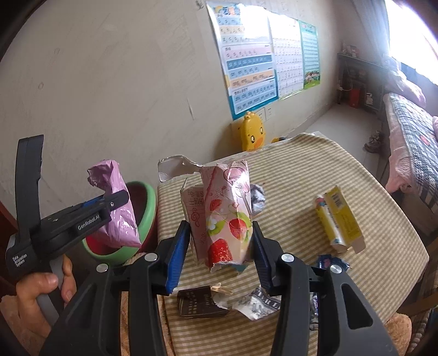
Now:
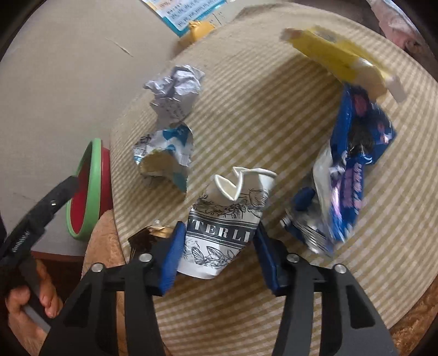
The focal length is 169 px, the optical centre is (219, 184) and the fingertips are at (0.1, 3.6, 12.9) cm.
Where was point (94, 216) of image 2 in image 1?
[131, 251]
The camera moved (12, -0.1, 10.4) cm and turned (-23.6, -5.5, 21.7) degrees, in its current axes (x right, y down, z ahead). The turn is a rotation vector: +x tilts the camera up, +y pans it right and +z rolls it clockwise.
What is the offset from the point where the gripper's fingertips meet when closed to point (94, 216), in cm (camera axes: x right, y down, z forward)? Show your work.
Same point in image 1: (131, 251)
Lens distortion: too large to triangulate
Estimated depth: about 24.2 cm
Right of the camera: about -23.0 cm
Down from the camera: about 5.7 cm
From the fingertips = (right, down, depth) - fingertips = (-23.0, 5.7, 24.2) - (0.1, 3.6, 12.9) = (-23.1, 2.1, 11.3) cm
Would the fingertips close on that exact spot? no
